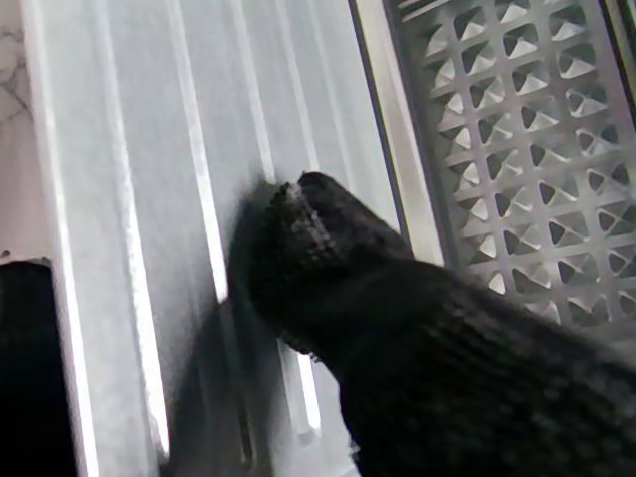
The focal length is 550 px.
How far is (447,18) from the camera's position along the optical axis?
349mm

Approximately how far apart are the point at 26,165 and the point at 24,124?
0.013 m

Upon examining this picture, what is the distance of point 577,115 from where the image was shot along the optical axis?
0.322 meters

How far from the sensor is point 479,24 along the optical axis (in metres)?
0.343

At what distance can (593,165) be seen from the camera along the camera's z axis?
0.318 m

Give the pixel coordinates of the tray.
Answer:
[175, 158]

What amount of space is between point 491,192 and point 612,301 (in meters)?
0.080

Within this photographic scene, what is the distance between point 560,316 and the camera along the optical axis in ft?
1.073

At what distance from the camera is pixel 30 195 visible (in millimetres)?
151

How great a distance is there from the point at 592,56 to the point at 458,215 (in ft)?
0.324

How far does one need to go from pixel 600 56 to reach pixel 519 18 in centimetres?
4.6

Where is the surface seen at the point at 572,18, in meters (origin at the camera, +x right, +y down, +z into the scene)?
(0.124, -0.111, 0.324)

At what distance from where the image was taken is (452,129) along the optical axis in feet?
1.148

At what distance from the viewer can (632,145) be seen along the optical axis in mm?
306

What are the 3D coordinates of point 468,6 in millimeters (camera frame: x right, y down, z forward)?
(79, -129, 345)
